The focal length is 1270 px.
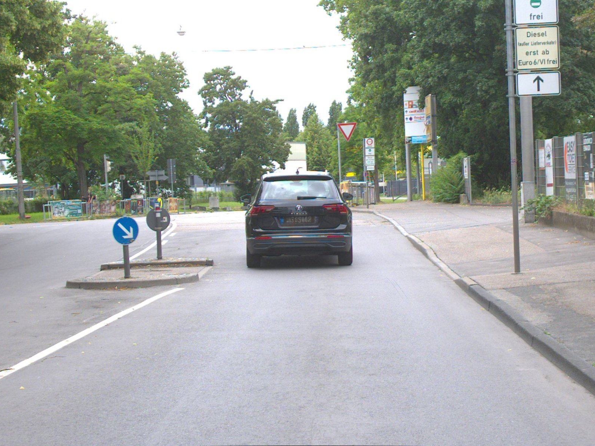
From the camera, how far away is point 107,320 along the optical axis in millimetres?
14445

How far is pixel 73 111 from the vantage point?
239ft

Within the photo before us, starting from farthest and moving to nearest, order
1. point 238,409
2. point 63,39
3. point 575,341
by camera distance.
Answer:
point 63,39
point 575,341
point 238,409

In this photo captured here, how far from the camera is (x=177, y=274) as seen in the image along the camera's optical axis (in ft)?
67.5

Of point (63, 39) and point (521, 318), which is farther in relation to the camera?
point (63, 39)

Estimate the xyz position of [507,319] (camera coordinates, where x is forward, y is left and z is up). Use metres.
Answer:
(13.92, -2.30, -1.05)

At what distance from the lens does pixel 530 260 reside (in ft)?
66.9

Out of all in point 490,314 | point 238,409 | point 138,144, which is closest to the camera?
point 238,409

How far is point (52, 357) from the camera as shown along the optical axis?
11590 mm

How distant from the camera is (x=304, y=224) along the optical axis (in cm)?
2060

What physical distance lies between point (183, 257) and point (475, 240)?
5.73 meters

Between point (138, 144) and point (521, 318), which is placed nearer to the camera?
point (521, 318)

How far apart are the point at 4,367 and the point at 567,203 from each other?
55.4ft

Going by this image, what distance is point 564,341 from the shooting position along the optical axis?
37.4ft

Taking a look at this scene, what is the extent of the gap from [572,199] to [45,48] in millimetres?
15423

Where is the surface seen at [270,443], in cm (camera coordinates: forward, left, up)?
(763, 16, -131)

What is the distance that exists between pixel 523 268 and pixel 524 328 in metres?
6.66

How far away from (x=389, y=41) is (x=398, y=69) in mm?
3921

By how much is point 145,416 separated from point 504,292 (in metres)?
7.99

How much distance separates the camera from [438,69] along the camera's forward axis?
5174 cm

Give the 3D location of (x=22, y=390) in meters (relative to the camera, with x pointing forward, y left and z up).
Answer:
(9.81, 2.11, -1.28)

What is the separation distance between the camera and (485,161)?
4687cm

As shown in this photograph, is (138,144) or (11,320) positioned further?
(138,144)
